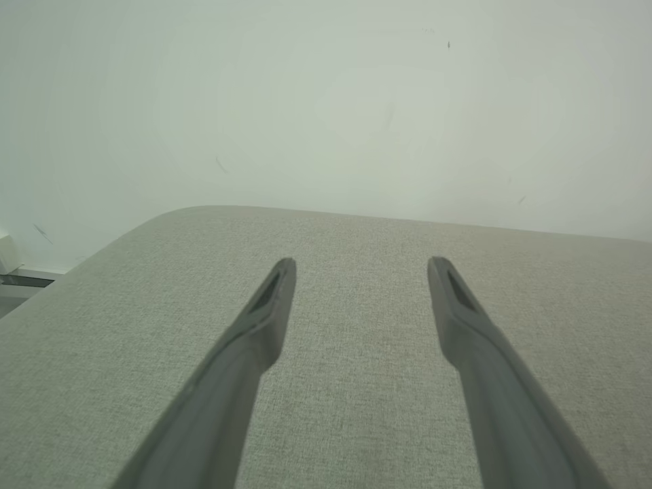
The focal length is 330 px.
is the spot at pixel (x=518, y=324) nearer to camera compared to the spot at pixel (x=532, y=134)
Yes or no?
Yes.
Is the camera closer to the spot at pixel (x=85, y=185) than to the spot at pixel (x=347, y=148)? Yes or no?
No.
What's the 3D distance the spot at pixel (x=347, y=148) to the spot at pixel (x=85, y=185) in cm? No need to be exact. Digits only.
57
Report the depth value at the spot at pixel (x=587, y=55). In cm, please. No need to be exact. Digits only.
49
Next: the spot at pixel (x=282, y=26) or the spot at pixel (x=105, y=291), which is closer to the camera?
spot at pixel (x=105, y=291)
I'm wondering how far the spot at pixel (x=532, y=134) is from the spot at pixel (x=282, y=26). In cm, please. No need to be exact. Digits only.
47
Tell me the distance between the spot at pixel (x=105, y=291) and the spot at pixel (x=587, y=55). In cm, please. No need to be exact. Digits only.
75
